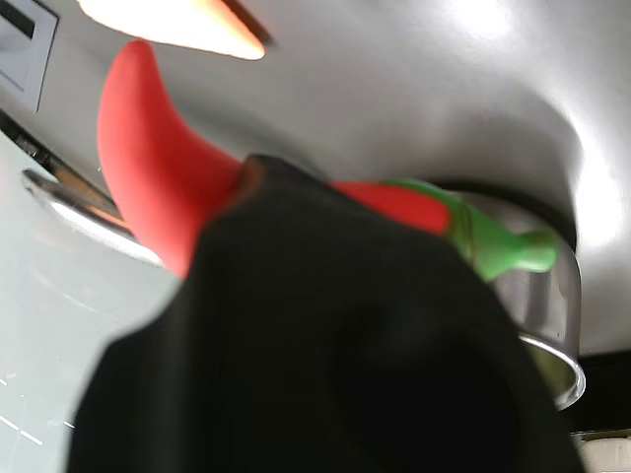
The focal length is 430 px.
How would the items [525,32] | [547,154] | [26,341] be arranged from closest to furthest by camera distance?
[525,32] → [547,154] → [26,341]

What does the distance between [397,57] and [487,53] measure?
0.152 feet

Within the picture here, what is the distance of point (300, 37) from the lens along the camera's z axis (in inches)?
7.94

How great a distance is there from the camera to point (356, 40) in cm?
19.3

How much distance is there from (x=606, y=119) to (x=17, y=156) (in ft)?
1.75

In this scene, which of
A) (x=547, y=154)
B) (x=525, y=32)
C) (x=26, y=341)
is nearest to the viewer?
(x=525, y=32)

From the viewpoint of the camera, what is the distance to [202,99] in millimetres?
264

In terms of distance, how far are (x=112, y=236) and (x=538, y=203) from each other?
0.26m

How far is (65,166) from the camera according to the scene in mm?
410

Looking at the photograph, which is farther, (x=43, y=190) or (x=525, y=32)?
(x=43, y=190)

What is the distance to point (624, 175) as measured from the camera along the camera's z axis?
18.8 centimetres

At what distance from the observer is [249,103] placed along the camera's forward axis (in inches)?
10.00

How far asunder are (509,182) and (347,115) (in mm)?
106

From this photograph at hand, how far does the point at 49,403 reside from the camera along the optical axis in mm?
380

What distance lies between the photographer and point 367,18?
0.18 metres

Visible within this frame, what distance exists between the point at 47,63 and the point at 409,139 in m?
0.30

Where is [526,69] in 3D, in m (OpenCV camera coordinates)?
(0.107, -0.083, 0.168)

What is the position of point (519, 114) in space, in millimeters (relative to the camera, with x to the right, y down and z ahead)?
(112, -66, 192)

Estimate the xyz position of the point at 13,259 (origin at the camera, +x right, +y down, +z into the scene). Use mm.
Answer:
(-326, 23, 378)

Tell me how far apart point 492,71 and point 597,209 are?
122 millimetres

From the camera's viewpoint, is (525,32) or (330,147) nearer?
(525,32)

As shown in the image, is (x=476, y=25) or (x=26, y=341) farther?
(x=26, y=341)

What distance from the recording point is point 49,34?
0.803 ft
